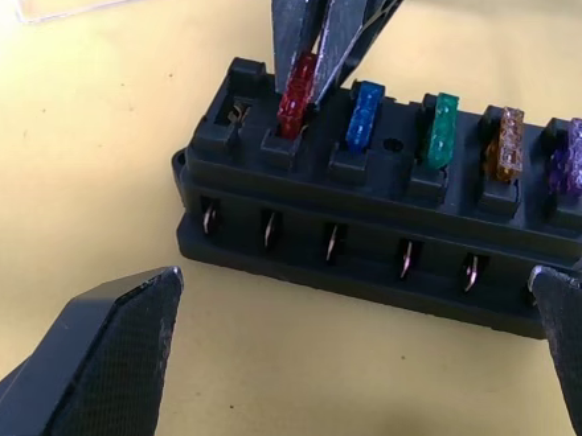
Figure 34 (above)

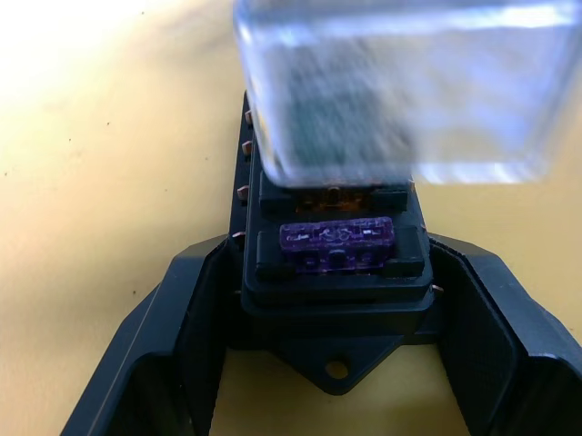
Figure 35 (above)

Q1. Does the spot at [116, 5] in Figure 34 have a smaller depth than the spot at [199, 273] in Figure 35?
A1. No.

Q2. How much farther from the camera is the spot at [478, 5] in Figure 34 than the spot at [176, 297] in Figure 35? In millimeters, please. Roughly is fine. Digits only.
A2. 150

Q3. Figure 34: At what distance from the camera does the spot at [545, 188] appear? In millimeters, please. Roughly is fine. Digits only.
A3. 124

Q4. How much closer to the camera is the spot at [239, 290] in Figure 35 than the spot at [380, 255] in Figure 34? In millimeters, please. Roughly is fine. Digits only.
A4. 46

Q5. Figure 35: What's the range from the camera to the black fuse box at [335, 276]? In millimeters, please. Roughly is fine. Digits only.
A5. 71

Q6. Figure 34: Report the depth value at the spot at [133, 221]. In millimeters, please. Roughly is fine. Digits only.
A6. 145

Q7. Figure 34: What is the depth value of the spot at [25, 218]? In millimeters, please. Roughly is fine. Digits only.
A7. 143

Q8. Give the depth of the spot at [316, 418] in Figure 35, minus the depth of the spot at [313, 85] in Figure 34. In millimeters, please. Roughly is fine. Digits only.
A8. -40

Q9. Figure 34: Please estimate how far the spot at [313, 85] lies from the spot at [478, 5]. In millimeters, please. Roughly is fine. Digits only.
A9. 131

